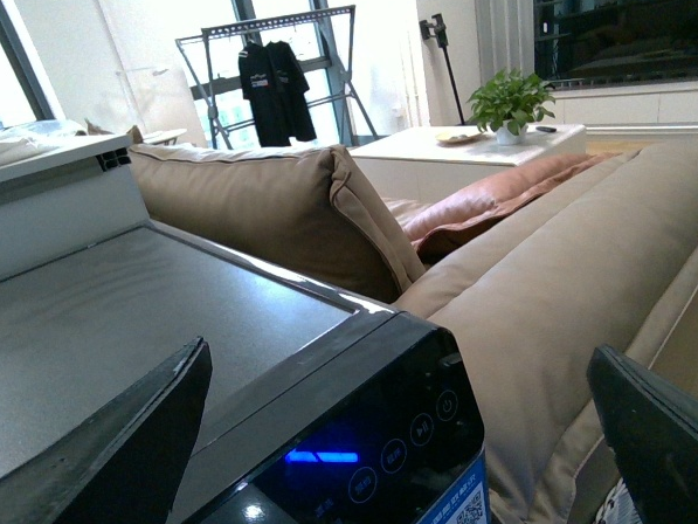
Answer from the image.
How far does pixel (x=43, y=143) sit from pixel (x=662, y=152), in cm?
102.0 centimeters
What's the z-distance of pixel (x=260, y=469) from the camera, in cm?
19.5 centimeters
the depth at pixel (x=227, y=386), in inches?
10.5 inches
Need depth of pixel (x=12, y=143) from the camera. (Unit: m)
0.591 meters
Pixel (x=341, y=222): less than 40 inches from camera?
yes
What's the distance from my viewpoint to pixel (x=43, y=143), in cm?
62.1 centimeters
